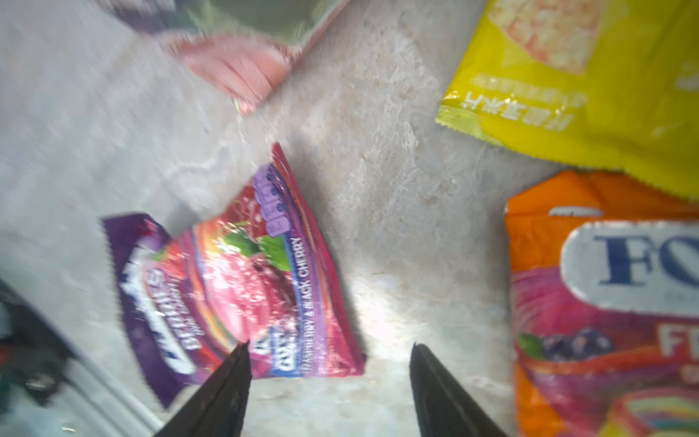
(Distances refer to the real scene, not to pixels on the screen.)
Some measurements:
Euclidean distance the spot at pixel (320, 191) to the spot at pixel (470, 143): 3.4 inches
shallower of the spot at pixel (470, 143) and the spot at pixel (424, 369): The spot at pixel (424, 369)
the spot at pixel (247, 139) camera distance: 6.4 inches
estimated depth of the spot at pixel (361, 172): 5.8 inches
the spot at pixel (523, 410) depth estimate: 4.7 inches
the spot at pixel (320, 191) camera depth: 6.1 inches
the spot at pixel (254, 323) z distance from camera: 5.5 inches
